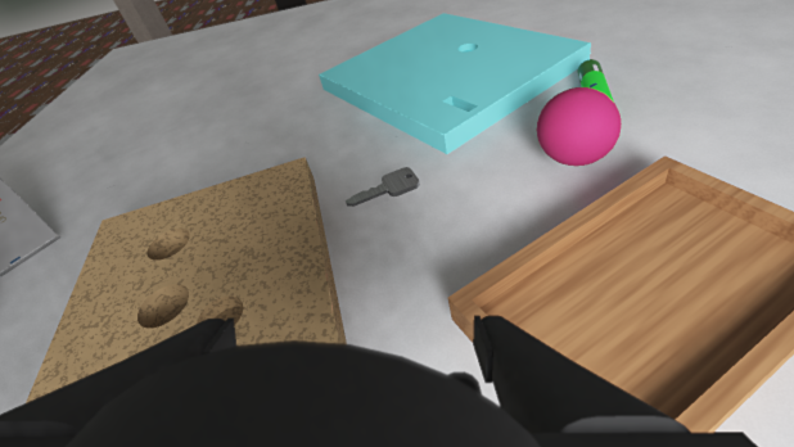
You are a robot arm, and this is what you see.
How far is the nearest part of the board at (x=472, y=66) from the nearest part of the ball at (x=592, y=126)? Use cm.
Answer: 3.9
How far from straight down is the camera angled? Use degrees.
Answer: 47
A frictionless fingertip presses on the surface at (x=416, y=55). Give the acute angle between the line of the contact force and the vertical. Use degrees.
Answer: 0
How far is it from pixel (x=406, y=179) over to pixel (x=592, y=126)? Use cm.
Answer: 9.8
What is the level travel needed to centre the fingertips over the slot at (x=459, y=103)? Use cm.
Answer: 19.5
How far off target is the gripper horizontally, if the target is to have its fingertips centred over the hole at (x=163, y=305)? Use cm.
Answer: 11.7
